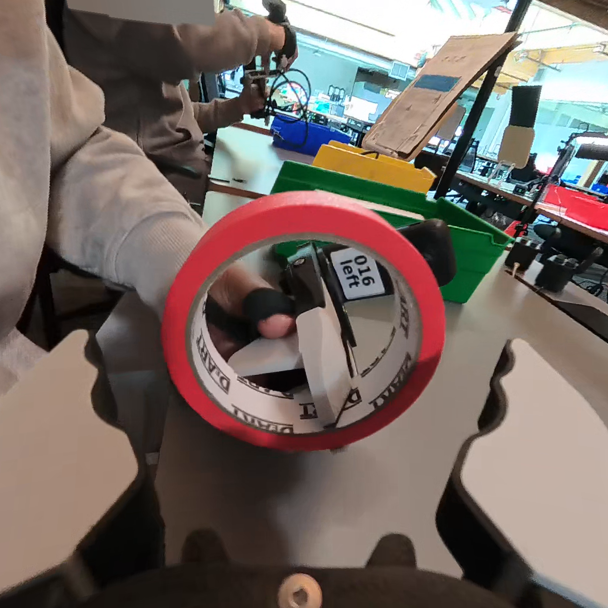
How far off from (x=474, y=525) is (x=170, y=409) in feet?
0.700

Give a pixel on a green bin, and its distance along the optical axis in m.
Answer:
(464, 240), 0.475 m

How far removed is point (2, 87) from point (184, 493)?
0.242m

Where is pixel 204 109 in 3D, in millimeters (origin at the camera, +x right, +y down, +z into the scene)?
(-326, -624, 1311)

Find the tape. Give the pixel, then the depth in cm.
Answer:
[290, 211], 10.9 cm

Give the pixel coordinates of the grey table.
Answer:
[484, 327]

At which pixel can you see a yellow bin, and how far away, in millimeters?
[372, 167], 922 millimeters

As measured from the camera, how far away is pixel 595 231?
1847mm

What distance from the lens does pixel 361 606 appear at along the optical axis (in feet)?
0.150

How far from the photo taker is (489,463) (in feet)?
0.238

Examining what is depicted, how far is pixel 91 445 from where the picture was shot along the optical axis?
2.91 inches

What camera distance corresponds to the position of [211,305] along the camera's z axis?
21.4 cm

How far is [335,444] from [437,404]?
0.640ft

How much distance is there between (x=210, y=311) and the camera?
0.211m

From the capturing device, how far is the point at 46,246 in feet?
1.108

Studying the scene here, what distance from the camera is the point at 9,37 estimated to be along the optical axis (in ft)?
0.724

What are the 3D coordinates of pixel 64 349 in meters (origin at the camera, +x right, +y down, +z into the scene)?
(-0.067, 0.014, 0.104)
